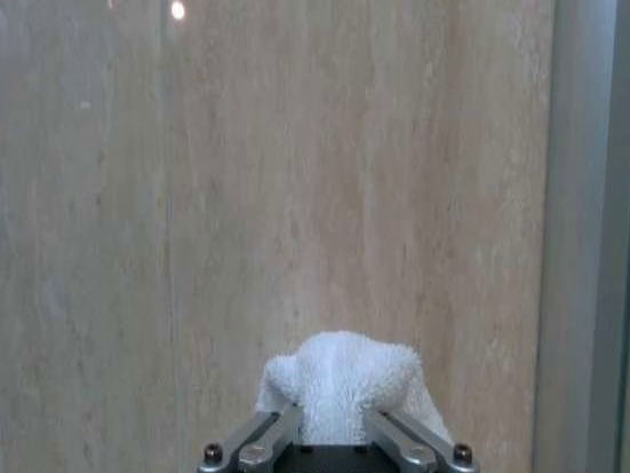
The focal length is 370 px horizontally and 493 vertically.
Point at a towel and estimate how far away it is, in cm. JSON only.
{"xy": [341, 375], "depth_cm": 17.0}
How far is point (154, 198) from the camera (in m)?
0.21
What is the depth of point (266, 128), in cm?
21.9
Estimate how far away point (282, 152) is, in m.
0.22
